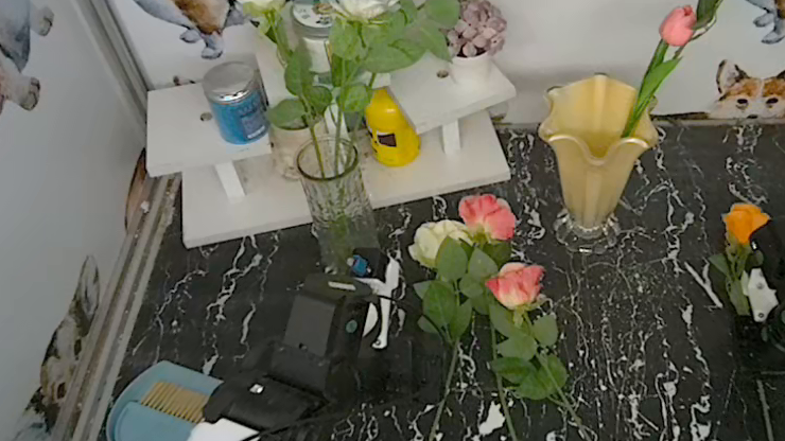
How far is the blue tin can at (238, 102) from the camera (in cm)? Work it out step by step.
Edge pixels: (226, 59), (250, 145)
Actual span ≈ 11.0 cm
Span in pixels = √((250 - 226)² + (145 - 59)²) = 89 px
Focal length ≈ 790 px
Distance from the camera = focal length · actual span / span in pixels = 790 · 11.0 / 89 = 97.6 cm
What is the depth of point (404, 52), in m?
0.896
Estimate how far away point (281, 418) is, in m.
0.581
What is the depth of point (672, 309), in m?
1.031
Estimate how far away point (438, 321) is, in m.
1.010
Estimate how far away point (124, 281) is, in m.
1.112
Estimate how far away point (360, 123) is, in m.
1.124
